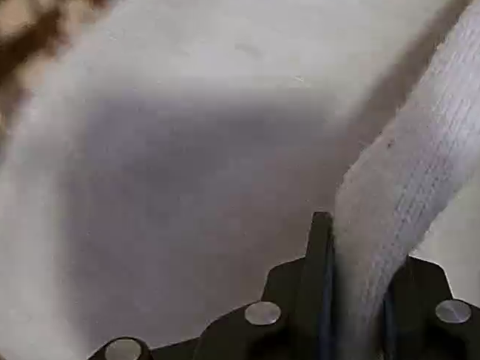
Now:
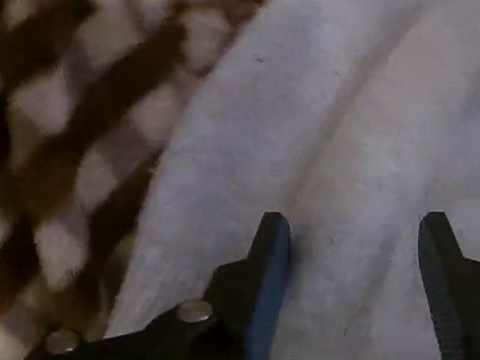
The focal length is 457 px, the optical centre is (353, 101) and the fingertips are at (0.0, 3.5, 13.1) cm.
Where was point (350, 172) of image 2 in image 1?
[199, 139]
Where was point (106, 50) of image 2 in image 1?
[8, 25]
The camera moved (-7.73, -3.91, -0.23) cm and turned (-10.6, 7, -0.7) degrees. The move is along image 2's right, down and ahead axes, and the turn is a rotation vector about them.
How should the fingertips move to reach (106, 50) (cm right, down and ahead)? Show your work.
Same point in image 1: (8, 25)
Lens distortion: too large to triangulate
Estimated depth ≈ 11.1 cm
Right of the camera ≈ -6.7 cm
Down from the camera ≈ -1.4 cm
Offset = (right, down, depth) − fingertips = (-6.7, -1.4, 11.1) − (0.0, 3.5, 13.1) = (-6.7, -4.9, -2.0) cm
Between the fingers? no
